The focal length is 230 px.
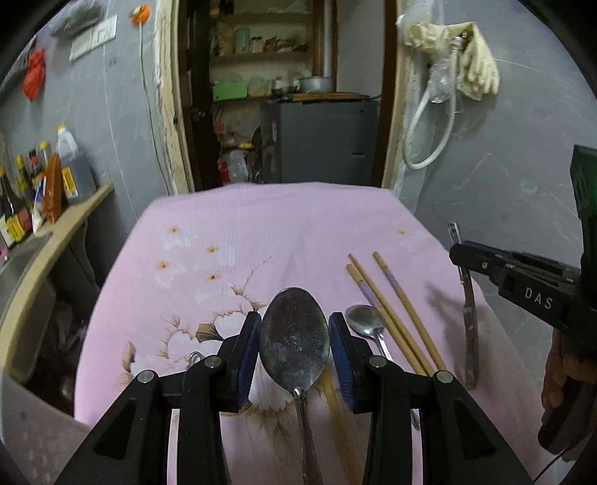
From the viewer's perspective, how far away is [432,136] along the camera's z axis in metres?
0.603

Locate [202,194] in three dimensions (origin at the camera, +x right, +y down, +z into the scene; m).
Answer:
(-0.160, -0.114, 0.363)

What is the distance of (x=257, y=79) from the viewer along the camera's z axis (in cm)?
138.6

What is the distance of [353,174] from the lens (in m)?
1.088

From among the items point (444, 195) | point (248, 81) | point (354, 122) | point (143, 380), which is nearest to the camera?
point (143, 380)

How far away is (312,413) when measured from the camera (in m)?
0.145

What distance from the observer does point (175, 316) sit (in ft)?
0.674

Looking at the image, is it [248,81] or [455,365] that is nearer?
[455,365]

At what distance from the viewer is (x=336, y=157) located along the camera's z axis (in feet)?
3.308

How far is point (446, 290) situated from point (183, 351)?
0.292m

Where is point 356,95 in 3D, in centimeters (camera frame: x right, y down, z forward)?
(29.7, -79.2, 86.7)

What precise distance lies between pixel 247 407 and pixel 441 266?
0.281m

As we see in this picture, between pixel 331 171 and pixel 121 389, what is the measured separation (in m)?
1.118

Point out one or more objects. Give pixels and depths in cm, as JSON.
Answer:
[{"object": "large spoon", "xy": [295, 336], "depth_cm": 10.5}, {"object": "bench", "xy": [239, 224], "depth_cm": 31.0}, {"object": "small spoon", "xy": [364, 321], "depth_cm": 20.6}]

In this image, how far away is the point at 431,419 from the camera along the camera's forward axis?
0.053 meters

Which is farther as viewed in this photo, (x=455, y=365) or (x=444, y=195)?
(x=444, y=195)

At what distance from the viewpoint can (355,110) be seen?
875mm

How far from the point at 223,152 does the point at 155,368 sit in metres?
1.683
